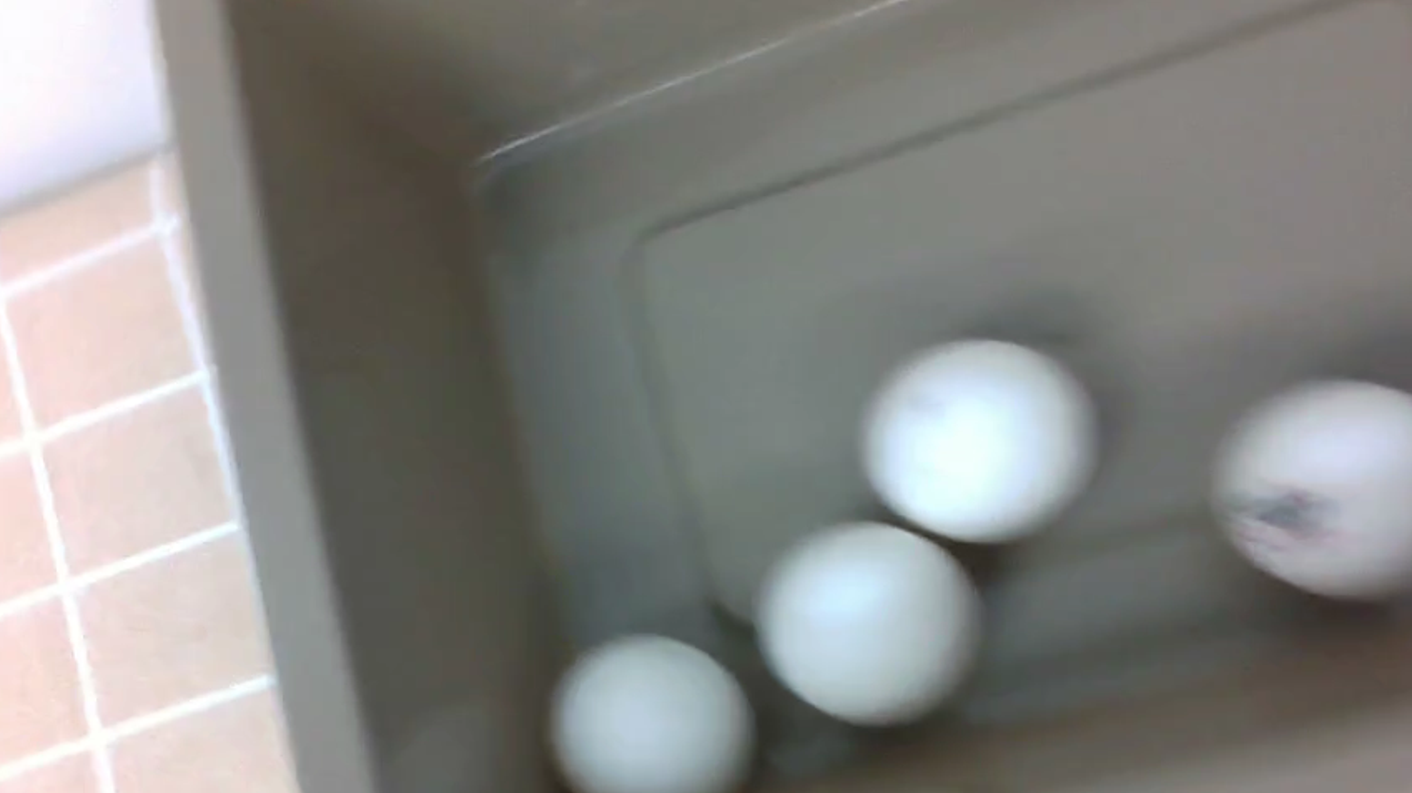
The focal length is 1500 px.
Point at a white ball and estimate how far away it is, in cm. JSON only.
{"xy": [867, 594], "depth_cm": 29.1}
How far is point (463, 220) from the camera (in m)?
0.361
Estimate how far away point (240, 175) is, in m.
0.273
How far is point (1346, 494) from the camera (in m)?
0.277
